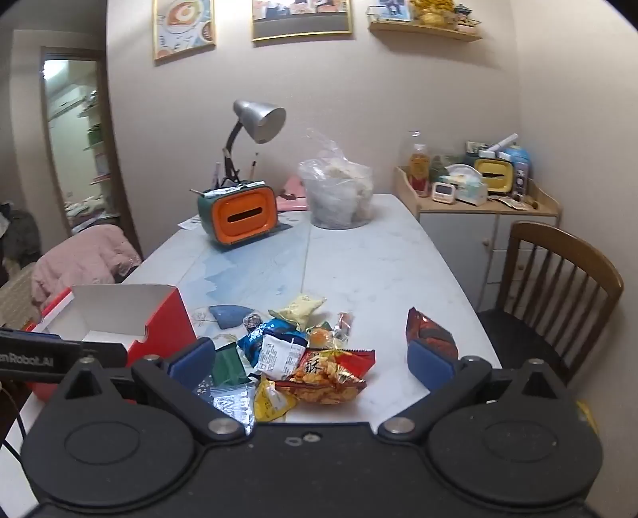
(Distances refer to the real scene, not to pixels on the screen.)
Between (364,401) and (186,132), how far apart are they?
47.96 inches

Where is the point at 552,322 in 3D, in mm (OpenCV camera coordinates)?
(778, 166, 725)

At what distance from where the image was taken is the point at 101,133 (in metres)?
2.17

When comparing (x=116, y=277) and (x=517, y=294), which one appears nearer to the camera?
(x=517, y=294)

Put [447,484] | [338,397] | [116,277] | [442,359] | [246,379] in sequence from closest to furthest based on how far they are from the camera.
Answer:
[447,484]
[442,359]
[338,397]
[246,379]
[116,277]

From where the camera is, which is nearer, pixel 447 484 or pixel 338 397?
pixel 447 484

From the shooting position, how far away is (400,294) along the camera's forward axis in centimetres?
53.1

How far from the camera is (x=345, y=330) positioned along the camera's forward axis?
449 millimetres

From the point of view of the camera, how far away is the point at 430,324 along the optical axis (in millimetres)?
337

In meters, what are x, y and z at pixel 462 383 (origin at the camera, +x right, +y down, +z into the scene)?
(0.042, 0.032, 0.072)

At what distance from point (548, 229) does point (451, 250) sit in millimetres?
343

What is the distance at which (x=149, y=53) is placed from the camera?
0.89 metres

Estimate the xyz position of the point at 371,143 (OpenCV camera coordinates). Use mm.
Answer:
(226, -503, 1075)

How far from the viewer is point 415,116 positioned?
39.68 inches

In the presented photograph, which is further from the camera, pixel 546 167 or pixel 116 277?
pixel 116 277

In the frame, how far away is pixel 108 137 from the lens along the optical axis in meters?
2.10

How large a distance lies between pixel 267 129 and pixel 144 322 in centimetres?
68.3

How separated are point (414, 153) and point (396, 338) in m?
0.73

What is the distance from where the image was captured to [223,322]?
49.9 cm

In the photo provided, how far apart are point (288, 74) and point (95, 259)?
3.471 feet

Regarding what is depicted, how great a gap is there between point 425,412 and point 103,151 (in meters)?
3.43

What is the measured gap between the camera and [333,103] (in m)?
1.01

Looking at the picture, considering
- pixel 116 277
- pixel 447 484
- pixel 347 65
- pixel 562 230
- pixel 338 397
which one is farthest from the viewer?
pixel 116 277
